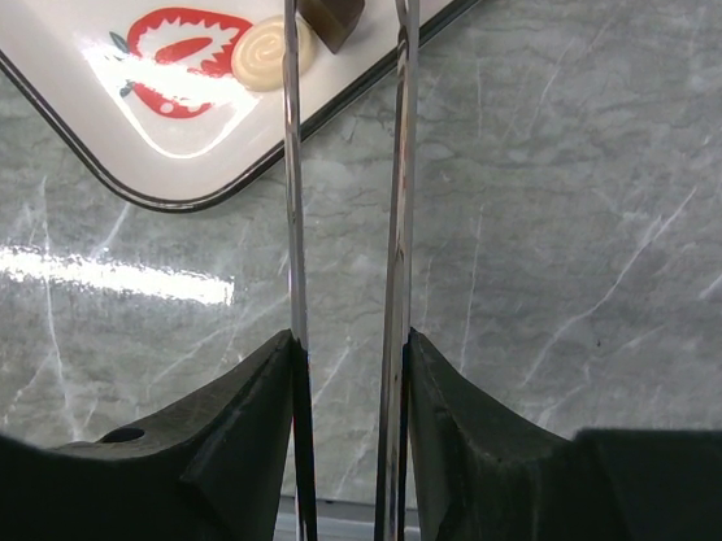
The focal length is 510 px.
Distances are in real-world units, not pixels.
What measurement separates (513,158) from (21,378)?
0.266m

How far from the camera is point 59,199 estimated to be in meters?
0.240

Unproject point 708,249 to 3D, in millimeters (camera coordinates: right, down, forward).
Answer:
(179, -11, 258)

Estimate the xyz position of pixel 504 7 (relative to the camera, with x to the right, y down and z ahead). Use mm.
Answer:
(66, -121, 234)

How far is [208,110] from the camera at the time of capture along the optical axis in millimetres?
232

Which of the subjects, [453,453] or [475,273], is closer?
[453,453]

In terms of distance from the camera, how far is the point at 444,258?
253mm

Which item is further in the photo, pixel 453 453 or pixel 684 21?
pixel 684 21

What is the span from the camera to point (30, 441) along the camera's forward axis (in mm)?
260

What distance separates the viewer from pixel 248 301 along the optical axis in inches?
9.94

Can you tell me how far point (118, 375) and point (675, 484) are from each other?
26.9 cm

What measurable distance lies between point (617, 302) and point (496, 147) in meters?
0.103

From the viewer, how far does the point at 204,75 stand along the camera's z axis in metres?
0.229

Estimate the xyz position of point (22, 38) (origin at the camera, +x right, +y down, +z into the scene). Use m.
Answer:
(-0.144, -0.099, 0.220)

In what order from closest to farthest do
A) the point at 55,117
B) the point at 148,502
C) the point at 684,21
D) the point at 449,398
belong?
the point at 148,502 < the point at 449,398 < the point at 55,117 < the point at 684,21

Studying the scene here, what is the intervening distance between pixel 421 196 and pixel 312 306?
76 mm

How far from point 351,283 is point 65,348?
0.145 m

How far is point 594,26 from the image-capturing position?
23.7 centimetres

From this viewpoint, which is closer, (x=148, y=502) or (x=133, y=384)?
(x=148, y=502)

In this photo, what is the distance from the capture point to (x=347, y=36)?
0.746 ft

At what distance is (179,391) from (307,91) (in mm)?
160

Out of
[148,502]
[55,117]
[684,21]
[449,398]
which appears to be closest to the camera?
[148,502]

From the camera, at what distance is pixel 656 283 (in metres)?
0.260
